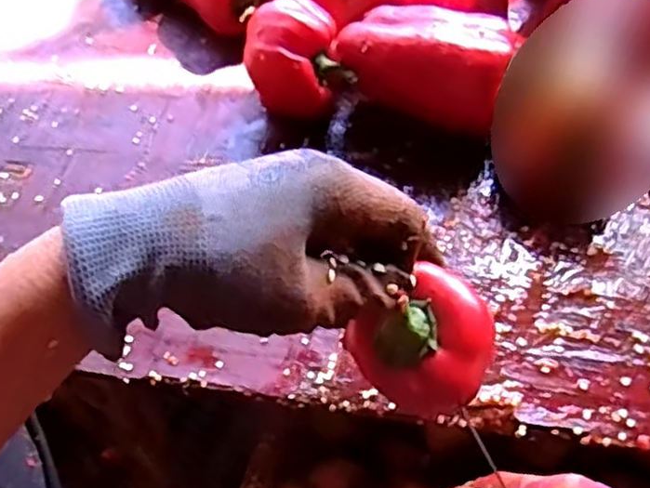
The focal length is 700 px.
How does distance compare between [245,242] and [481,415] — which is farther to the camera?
[481,415]

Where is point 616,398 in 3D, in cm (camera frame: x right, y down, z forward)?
(17.7, 9.5, 41.6)

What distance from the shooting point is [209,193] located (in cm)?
24.5

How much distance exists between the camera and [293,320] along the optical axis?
24.9 centimetres

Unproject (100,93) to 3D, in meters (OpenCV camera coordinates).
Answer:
(-0.175, -0.111, 0.571)

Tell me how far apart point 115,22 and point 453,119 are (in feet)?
1.017

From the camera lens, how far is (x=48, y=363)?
0.791ft

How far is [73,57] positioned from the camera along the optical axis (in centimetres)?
59.7

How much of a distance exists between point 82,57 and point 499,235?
364 mm

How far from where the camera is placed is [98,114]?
556 millimetres

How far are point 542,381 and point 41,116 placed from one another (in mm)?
415

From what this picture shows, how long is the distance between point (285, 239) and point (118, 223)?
0.183 ft

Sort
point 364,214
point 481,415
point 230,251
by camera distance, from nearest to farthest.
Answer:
point 230,251
point 364,214
point 481,415

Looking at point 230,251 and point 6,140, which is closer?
point 230,251

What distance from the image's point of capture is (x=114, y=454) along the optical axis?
713 millimetres

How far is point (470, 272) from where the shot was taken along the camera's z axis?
1.533 ft

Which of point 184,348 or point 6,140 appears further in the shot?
point 6,140

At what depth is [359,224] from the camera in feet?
0.858

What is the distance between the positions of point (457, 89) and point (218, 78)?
0.651ft

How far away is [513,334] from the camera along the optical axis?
0.441 meters

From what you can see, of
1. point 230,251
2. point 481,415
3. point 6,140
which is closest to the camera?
point 230,251

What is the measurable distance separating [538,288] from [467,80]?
142 millimetres

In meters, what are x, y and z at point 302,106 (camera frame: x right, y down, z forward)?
(-0.016, -0.093, 0.525)
